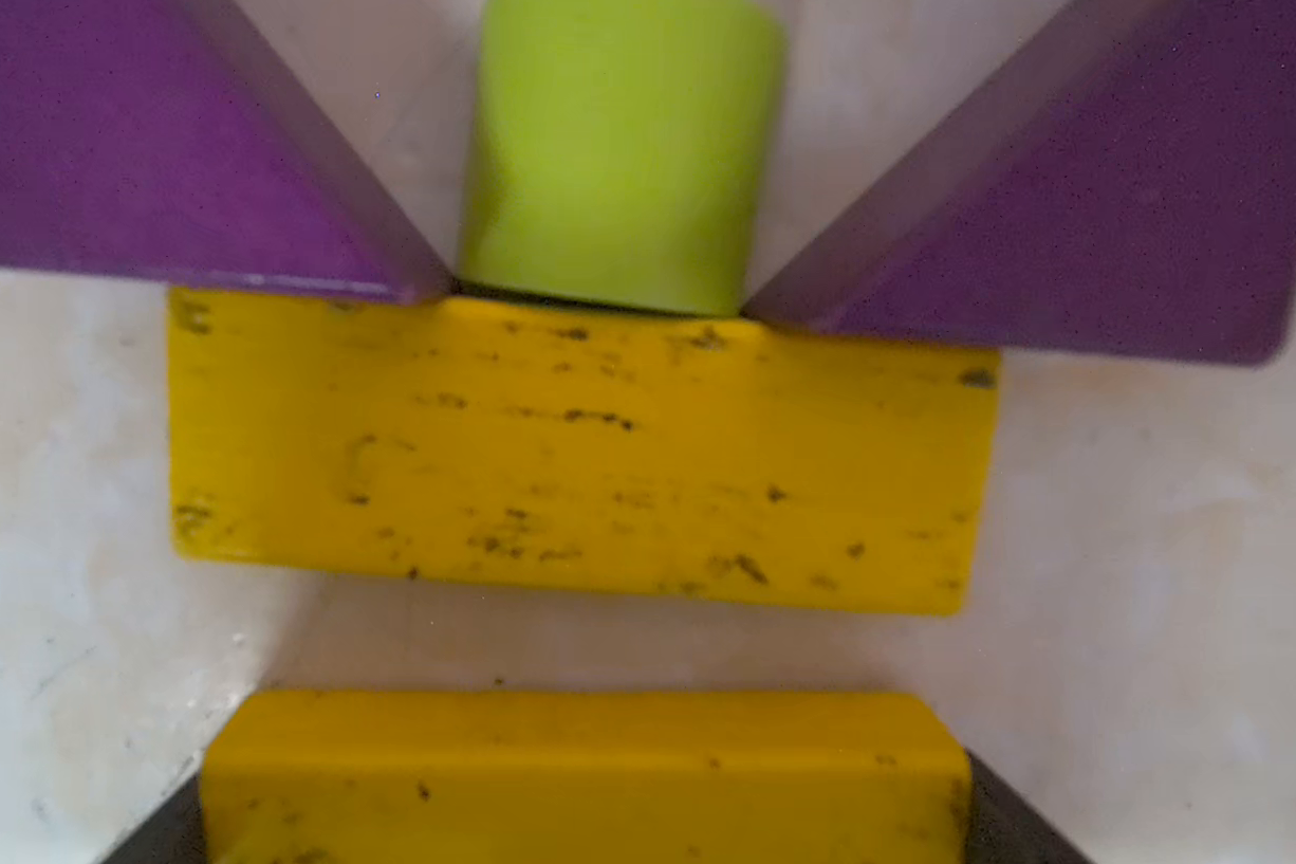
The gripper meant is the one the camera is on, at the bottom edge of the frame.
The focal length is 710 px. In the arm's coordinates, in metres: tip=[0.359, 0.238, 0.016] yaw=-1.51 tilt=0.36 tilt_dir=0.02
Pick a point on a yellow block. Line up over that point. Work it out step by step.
Yellow block: pixel (578, 837)
Going straight down, the gripper lands at: (560, 816)
Offset right in the image ≈ 0.001 m
Offset up in the image ≈ 0.006 m, after correcting for the viewing angle (in raw pixels, the point is below the landing spot)
Image right, in the arm's axes = (cos(yaw), sin(yaw)) = (cos(-1.51), sin(-1.51)) = (0.061, -0.998)
Image up, in the arm's axes = (-sin(yaw), cos(yaw)) = (0.998, 0.061)
Move = offset right × image right + offset up × image up = 0.001 × (0.061, -0.998) + 0.006 × (0.998, 0.061) = (0.006, -0.001) m
New position = tip + move = (0.359, 0.238) + (0.006, -0.001) = (0.365, 0.237) m
Length of the move = √(0.006² + (-0.001)²) = 0.006 m
Already lined up (within 0.02 m)? 0.006 < 0.02, so yes
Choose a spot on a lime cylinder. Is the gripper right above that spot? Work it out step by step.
Lime cylinder: pixel (618, 132)
Going straight down, the gripper lands at: (560, 816)
Offset right in the image ≈ 0.005 m
Offset up in the image ≈ 0.078 m
Image right, in the arm's axes = (cos(yaw), sin(yaw)) = (cos(-1.51), sin(-1.51)) = (0.061, -0.998)
Image up, in the arm's axes = (-sin(yaw), cos(yaw)) = (0.998, 0.061)
Move = offset right × image right + offset up × image up = 0.005 × (0.061, -0.998) + 0.078 × (0.998, 0.061) = (0.078, 0.000) m
New position = tip + move = (0.359, 0.238) + (0.078, 0.000) = (0.437, 0.238) m
Length of the move = √(0.078² + 0.000²) = 0.078 m
Lined up (within 0.02 m)? 0.078 ≥ 0.02, so no
